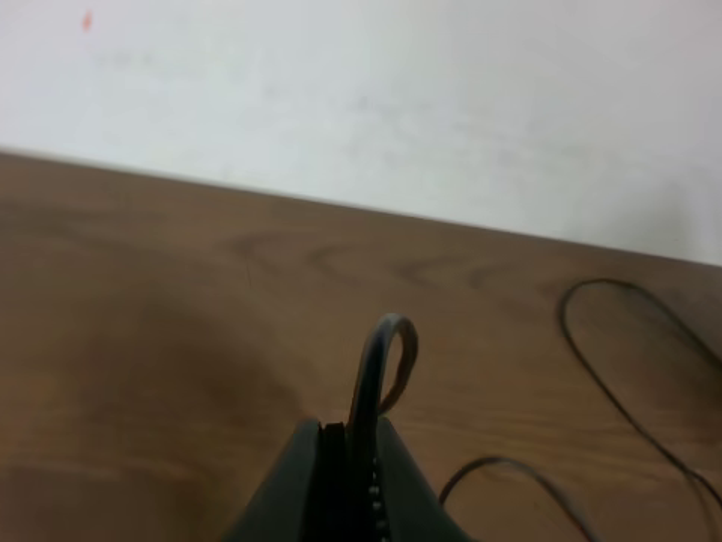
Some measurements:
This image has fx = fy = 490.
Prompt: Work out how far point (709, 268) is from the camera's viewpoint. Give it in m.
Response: 0.807 metres

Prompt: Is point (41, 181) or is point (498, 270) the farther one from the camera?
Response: point (498, 270)

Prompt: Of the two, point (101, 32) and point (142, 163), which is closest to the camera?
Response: point (101, 32)

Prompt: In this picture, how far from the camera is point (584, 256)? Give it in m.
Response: 0.723 metres

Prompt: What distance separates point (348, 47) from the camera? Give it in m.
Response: 0.486 metres

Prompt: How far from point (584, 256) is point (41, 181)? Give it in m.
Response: 0.708 metres

